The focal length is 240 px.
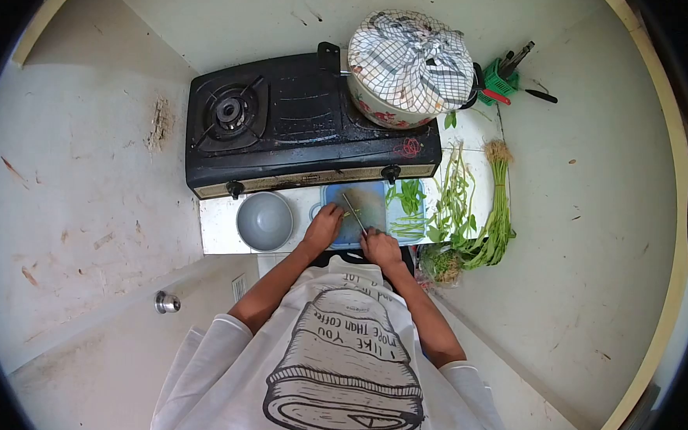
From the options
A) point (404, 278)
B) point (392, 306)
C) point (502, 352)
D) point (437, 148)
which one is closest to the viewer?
point (392, 306)

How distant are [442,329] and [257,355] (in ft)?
1.120

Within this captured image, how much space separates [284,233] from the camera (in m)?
0.699

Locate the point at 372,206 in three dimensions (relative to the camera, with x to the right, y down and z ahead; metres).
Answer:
(0.081, -0.024, 0.675)

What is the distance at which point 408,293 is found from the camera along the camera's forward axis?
19.72 inches

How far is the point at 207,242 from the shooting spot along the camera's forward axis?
690 mm

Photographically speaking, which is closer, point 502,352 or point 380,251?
point 380,251

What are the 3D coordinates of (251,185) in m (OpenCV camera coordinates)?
(-0.245, -0.079, 0.606)

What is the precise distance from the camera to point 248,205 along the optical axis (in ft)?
2.152

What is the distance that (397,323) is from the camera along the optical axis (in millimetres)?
392

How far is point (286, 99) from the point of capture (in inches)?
22.02

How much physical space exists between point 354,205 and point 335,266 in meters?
0.230

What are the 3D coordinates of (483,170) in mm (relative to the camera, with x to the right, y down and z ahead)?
(487, -158, 730)

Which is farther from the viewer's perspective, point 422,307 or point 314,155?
point 314,155

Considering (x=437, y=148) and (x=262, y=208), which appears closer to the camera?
(x=437, y=148)

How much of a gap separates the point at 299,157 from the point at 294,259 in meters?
0.245

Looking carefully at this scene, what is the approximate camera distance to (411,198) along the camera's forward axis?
0.697m

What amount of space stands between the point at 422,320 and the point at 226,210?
24.65 inches

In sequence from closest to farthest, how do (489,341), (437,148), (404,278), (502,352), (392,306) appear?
(392,306)
(404,278)
(437,148)
(502,352)
(489,341)

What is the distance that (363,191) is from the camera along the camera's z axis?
677 millimetres

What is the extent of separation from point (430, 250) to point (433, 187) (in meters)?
0.474

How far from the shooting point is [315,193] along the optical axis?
2.253 ft

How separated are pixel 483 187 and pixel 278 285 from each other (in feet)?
2.352
